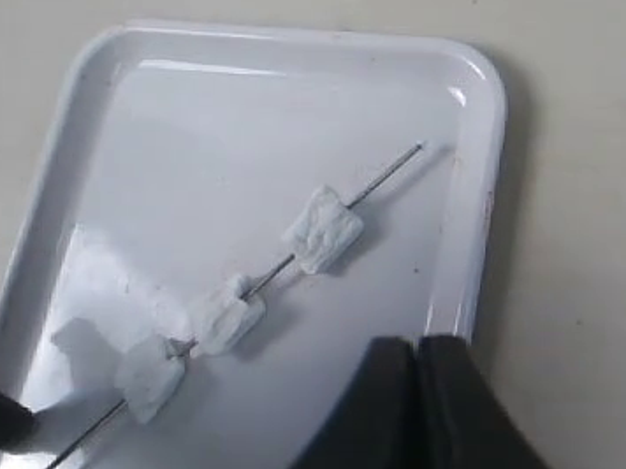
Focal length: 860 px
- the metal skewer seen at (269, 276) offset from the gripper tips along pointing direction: 19.8cm
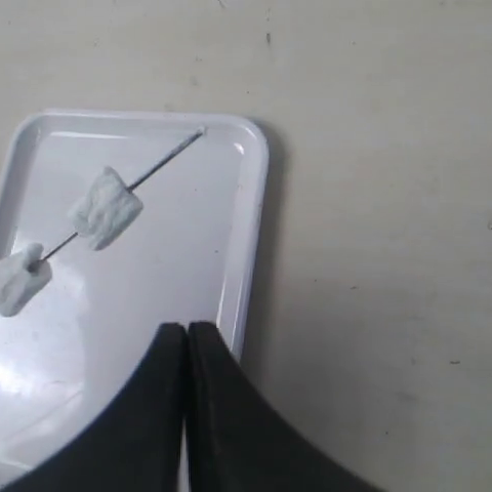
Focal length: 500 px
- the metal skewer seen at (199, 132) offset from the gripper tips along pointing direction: 23.9cm
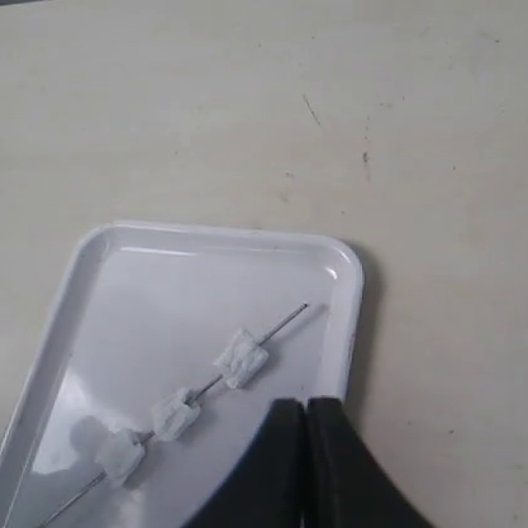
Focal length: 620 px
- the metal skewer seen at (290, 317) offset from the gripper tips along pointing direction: 23.4cm
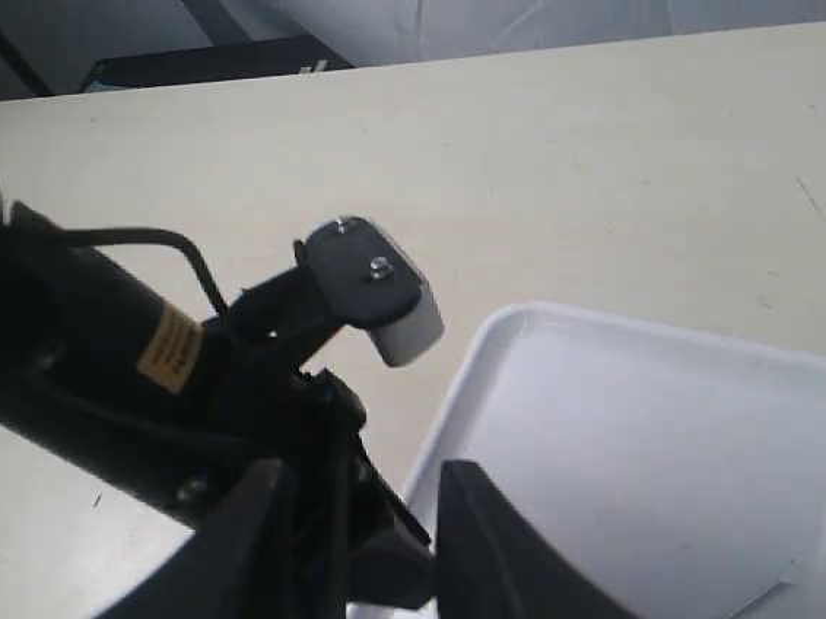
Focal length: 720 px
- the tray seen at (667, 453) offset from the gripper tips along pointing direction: 19.3cm
